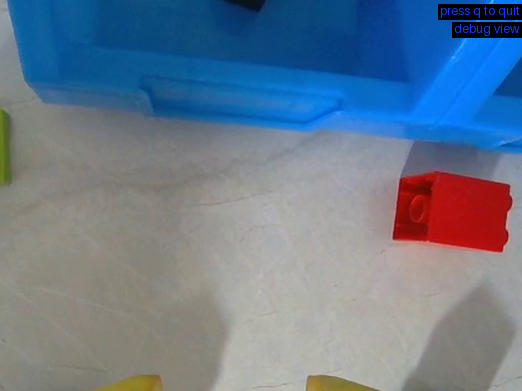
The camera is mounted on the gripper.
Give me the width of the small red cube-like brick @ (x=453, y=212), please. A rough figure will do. For the small red cube-like brick @ (x=453, y=212), the width is 32mm.
